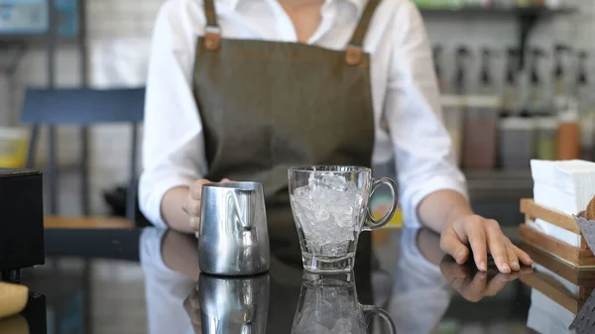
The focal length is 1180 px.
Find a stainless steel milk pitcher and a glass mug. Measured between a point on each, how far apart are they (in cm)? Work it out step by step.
Stainless steel milk pitcher: pixel (233, 229), depth: about 124.9 cm
Glass mug: pixel (333, 213), depth: about 126.6 cm
Gap across the image: about 10.8 cm
Depth gap = 126.6 - 124.9 = 1.7 cm
Distance = sqrt(gap across the image^2 + depth gap^2) = sqrt(10.8^2 + 1.7^2) = 10.9 cm
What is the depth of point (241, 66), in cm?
173.2
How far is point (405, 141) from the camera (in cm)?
178.9
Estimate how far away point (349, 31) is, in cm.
180.0
